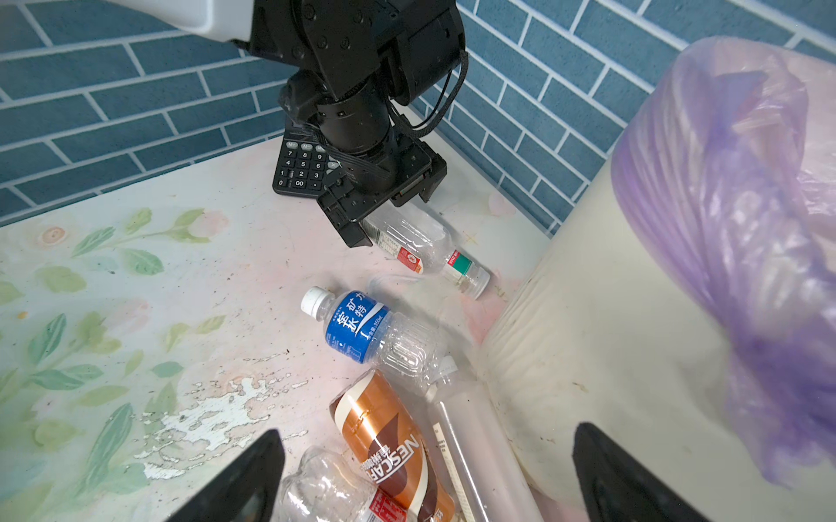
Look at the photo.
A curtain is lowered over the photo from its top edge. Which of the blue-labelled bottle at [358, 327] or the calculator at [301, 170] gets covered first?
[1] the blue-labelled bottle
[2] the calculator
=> [2] the calculator
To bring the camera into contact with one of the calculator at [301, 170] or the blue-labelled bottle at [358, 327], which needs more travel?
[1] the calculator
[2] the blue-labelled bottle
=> [1] the calculator
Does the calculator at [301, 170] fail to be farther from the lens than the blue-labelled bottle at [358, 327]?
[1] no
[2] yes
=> [1] no
